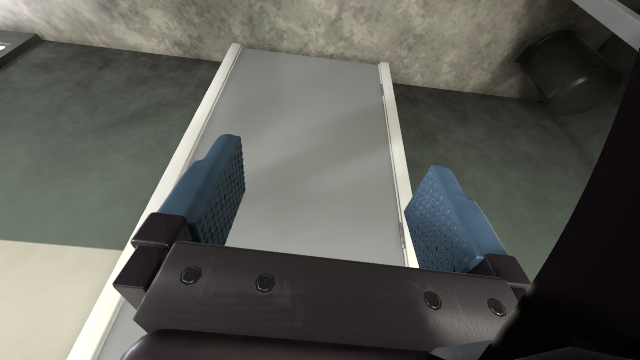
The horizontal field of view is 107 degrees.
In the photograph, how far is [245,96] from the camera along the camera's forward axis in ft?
3.742

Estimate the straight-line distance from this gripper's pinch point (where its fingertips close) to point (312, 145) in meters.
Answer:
0.890

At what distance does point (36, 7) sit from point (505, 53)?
2.515 metres

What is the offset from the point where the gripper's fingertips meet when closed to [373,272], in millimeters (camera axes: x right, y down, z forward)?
(8, 26, -65)

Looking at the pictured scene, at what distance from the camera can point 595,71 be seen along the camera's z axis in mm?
1014

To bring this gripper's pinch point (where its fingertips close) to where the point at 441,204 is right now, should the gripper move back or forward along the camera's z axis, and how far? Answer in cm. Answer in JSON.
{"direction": "back", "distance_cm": 2.3}

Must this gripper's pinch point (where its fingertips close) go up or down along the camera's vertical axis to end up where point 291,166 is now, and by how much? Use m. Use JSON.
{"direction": "up", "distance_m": 0.052}

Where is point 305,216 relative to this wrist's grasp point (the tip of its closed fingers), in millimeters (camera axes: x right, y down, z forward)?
(-56, 126, 694)

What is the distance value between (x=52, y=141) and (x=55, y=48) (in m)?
0.780

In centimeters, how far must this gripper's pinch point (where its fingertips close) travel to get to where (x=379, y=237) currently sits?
73.0

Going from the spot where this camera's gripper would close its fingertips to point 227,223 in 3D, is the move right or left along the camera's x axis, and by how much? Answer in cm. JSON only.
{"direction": "left", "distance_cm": 4.9}

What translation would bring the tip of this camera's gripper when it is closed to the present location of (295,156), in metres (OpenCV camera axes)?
(-0.105, -0.093, 0.836)

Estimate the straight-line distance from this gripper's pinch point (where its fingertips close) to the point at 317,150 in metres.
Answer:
0.873

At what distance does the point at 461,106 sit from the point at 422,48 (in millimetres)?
414

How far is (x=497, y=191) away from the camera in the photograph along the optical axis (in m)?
1.101

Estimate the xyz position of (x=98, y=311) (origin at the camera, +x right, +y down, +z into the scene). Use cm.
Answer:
(-55.9, 33.2, 60.8)

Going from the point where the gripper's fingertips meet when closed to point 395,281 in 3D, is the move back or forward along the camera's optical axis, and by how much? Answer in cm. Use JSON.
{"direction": "back", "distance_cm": 6.6}

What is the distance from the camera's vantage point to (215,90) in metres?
1.122

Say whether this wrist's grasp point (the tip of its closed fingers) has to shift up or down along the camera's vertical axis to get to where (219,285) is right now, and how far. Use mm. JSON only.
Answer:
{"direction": "down", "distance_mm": 26}

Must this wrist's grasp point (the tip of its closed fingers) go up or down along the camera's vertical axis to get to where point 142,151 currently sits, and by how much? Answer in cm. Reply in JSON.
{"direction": "up", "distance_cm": 12.2}
